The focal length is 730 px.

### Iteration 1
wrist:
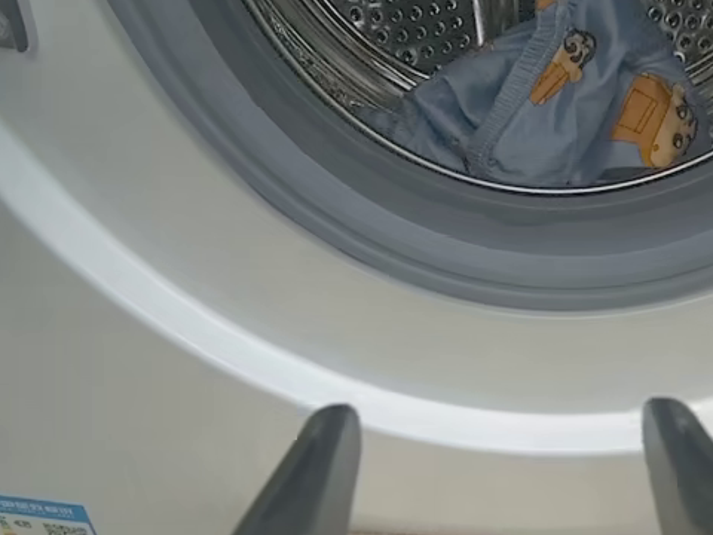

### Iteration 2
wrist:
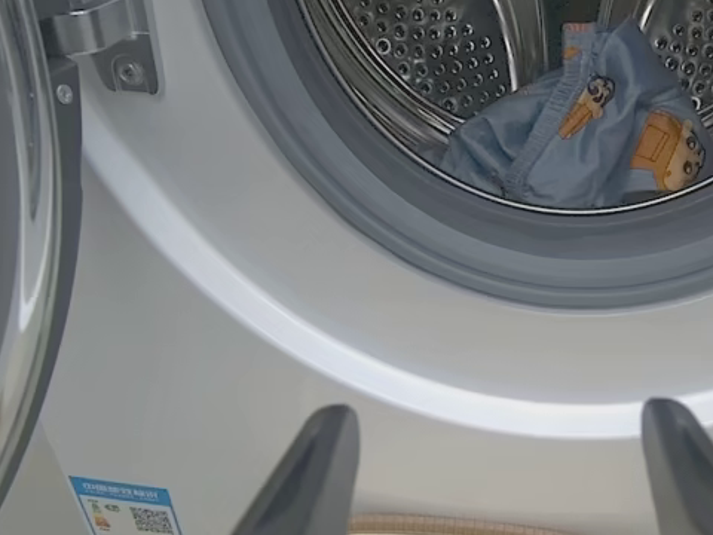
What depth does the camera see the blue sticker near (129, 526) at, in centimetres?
48.1

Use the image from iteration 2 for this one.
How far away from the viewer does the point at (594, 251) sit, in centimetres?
32.8

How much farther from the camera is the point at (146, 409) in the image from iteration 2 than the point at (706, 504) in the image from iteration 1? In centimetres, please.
34.6

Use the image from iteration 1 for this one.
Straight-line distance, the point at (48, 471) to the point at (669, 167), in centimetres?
34.6

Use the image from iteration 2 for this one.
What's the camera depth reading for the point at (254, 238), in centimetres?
35.8

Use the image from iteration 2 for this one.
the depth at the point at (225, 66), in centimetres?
31.5

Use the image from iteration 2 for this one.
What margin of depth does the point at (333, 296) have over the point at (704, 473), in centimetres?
29.3

